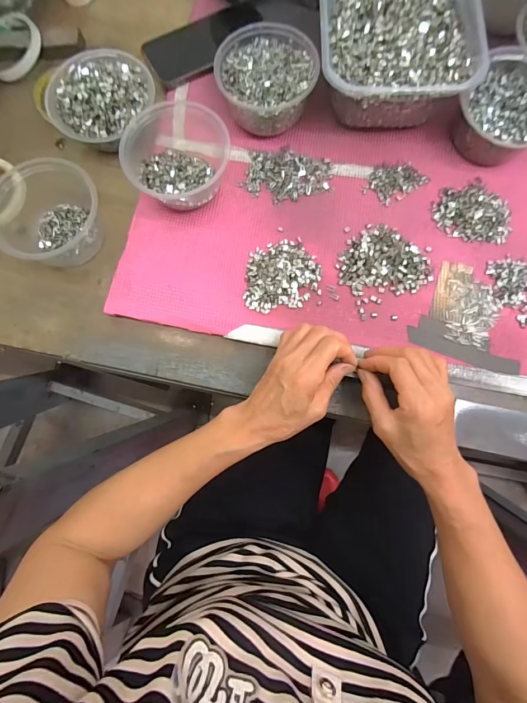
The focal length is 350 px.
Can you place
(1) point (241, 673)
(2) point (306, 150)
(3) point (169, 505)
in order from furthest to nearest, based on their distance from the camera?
(2) point (306, 150) > (3) point (169, 505) > (1) point (241, 673)

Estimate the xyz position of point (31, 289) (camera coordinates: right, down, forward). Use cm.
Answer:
(-27.2, -7.2, 40.5)

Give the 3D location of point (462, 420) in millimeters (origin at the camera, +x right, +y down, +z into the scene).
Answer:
(215, 75, 374)

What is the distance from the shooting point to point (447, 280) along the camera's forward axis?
0.394 metres

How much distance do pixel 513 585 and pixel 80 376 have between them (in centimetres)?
108.0

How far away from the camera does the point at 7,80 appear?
0.452 m

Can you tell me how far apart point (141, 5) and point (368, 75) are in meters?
0.351

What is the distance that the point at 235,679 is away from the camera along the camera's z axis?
227 millimetres

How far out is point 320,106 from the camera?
17.13 inches

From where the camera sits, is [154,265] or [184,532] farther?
[184,532]

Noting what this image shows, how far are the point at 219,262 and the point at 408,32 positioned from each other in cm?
33.9

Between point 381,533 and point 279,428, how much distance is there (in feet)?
1.008

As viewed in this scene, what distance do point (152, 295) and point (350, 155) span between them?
0.972 ft

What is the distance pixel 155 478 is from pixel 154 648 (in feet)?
0.406

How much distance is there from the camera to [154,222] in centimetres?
40.9

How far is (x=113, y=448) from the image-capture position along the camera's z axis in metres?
0.655

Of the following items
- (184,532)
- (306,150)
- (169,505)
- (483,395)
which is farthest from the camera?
(184,532)

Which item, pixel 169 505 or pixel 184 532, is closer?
pixel 169 505

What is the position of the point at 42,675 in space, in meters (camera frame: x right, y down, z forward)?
(-0.124, 0.183, 0.195)

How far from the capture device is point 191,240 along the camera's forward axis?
0.407 m

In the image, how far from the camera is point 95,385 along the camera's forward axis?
1.046 metres

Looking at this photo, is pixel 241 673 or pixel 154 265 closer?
pixel 241 673

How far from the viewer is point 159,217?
41.0 centimetres
